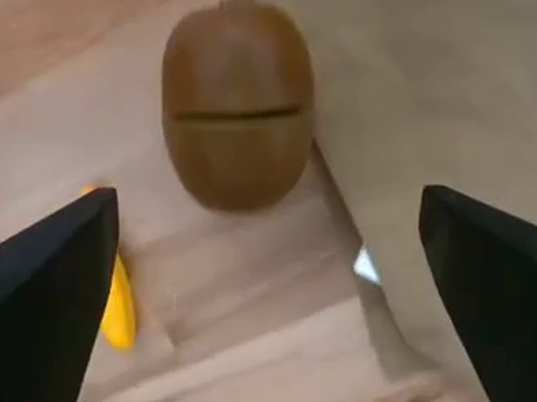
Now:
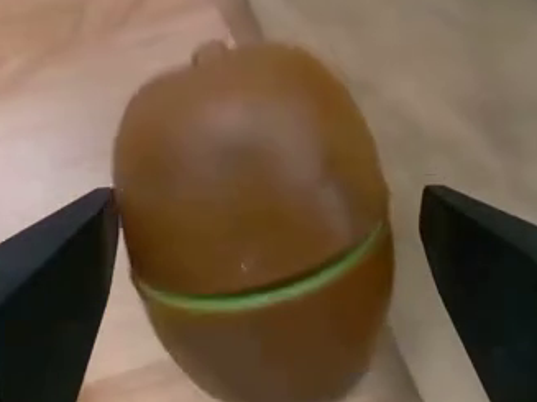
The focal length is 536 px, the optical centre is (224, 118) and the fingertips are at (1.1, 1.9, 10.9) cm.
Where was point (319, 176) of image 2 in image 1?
[273, 69]
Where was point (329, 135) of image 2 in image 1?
[281, 49]
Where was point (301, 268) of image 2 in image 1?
[260, 108]
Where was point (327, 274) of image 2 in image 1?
[273, 117]
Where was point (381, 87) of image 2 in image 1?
[327, 33]
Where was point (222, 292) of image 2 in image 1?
[215, 115]
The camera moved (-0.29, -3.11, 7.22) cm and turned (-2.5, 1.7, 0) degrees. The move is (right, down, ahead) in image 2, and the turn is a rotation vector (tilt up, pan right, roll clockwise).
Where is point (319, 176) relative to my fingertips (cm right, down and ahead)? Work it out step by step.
Match in image 1: (273, 69)
Lens distortion: small
Without the rotation = (273, 69) rotated by (2.5, -1.7, 0) degrees = (257, 45)
Parallax in y = 45 - 176 = -131 px
Pixels from centre = 45 - 118 = -73 px
Depth = (focal length * move down - pixels from centre * move ahead) / parallax = (536 * (-3.11) - (-73) * 7.22) / (-131) = (-1666.96 - (-527.06)) / (-131) = -1139.9 / (-131) = 8.7 cm
Right of the camera = (x - centre x) * depth / focal length = (319 - 224) * 8.7 / 536 = 1.5 cm
Down from the camera = (y - centre y) * depth / focal length = (176 - 118) * 8.7 / 536 = 0.9 cm
From the fingertips = (right, down, depth) - fingertips = (1.5, 0.9, 8.7) - (1.1, 1.9, 10.9) = (0.4, -1.0, -2.2) cm
Between the fingers? maybe
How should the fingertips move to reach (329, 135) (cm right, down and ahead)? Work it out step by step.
Match in image 1: (281, 49)
Lens distortion: small
Without the rotation = (281, 49) rotated by (2.5, -1.7, 0) degrees = (265, 25)
Parallax in y = 25 - 135 = -110 px
Pixels from centre = 25 - 118 = -93 px
Depth = (focal length * move down - pixels from centre * move ahead) / parallax = (536 * (-3.11) - (-93) * 7.22) / (-110) = (-1666.96 - (-671.46)) / (-110) = -995.5 / (-110) = 9.1 cm
Right of the camera = (x - centre x) * depth / focal length = (329 - 224) * 9.1 / 536 = 1.8 cm
Down from the camera = (y - centre y) * depth / focal length = (135 - 118) * 9.1 / 536 = 0.3 cm
From the fingertips = (right, down, depth) - fingertips = (1.8, 0.3, 9.1) - (1.1, 1.9, 10.9) = (0.7, -1.6, -1.8) cm
Between the fingers? no
